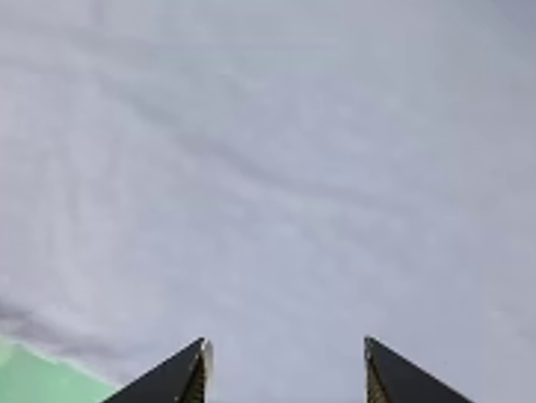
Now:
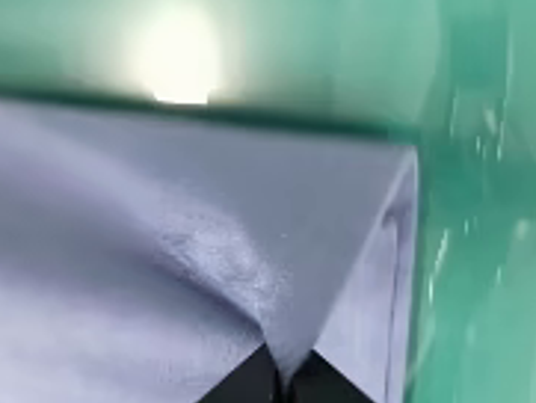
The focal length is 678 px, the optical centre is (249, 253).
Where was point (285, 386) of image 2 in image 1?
on the gripper
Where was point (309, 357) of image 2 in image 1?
on the gripper
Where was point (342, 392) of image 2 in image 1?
on the gripper
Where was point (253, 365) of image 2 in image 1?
on the gripper
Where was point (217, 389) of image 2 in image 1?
on the gripper
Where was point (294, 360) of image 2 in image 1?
on the gripper
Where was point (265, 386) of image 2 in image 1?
on the gripper
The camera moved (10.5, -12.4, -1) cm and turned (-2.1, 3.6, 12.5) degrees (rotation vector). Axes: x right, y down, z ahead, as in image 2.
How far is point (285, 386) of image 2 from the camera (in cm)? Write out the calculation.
In image 1: it moves with the camera, so can't triangulate
Depth ~ 14.6 cm
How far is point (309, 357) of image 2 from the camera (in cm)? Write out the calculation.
In image 1: it moves with the camera, so can't triangulate
Depth ~ 15.2 cm
